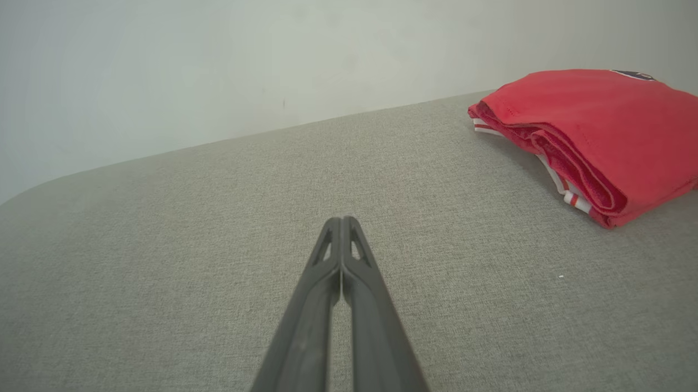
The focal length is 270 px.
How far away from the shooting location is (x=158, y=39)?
528mm

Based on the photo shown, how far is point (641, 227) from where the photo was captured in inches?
6.99

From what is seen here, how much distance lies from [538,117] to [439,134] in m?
0.112

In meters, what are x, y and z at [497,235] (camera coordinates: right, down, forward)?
(0.107, 0.029, 0.193)

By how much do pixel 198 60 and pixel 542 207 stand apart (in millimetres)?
624

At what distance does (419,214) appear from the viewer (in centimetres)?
22.0

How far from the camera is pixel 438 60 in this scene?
55.9 centimetres

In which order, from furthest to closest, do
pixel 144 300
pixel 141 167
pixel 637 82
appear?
pixel 141 167
pixel 637 82
pixel 144 300

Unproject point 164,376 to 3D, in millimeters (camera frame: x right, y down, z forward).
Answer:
(-113, 110, 155)

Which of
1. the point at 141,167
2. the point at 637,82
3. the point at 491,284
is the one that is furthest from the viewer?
the point at 141,167

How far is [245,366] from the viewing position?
0.152 m

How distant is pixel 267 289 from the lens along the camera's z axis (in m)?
0.189

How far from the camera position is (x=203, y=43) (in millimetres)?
534

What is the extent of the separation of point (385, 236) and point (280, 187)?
0.424 feet

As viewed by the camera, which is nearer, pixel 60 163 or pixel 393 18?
pixel 393 18

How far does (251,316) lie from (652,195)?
10.69 inches

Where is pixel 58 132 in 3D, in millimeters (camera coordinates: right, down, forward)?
(-667, -146, 615)

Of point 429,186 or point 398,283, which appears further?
point 429,186

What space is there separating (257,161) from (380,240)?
0.207m

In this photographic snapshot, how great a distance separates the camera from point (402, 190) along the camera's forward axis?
0.245m

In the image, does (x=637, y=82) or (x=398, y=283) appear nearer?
(x=398, y=283)

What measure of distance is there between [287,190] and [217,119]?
0.441 metres

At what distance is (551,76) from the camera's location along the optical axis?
0.884 ft
